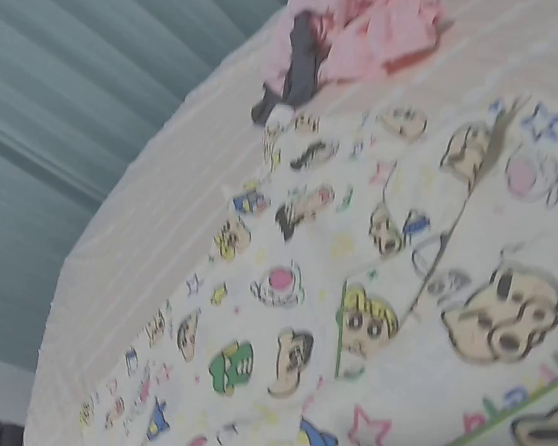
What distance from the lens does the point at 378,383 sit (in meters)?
0.133

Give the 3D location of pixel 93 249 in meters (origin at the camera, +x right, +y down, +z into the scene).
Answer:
(-0.568, 0.058, 0.947)

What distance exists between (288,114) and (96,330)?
1.622 feet

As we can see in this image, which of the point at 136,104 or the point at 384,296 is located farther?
the point at 136,104

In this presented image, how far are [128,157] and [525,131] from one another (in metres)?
1.642

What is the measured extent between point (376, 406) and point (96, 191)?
1749 millimetres

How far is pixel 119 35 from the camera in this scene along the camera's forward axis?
1285 millimetres

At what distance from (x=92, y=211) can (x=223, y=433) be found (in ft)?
5.581

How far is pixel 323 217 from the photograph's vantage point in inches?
10.54

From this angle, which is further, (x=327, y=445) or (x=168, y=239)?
(x=168, y=239)

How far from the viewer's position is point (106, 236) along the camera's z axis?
90.0 centimetres

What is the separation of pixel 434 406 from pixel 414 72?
319mm

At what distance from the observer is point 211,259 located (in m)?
0.360

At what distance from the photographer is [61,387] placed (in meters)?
0.564

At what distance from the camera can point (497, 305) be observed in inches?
4.83

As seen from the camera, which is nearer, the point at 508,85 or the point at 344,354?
the point at 344,354

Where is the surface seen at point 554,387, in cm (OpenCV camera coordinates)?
(10.7, 5.9, 8.8)

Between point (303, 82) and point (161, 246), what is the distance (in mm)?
313

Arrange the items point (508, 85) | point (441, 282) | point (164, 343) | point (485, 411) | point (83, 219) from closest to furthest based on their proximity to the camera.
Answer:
1. point (485, 411)
2. point (441, 282)
3. point (508, 85)
4. point (164, 343)
5. point (83, 219)

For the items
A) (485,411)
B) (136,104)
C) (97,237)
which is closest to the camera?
(485,411)

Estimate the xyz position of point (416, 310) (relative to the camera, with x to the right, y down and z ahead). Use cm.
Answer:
(7.8, 4.8, 17.0)

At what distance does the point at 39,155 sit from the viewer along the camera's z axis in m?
1.411

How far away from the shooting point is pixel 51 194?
59.38 inches
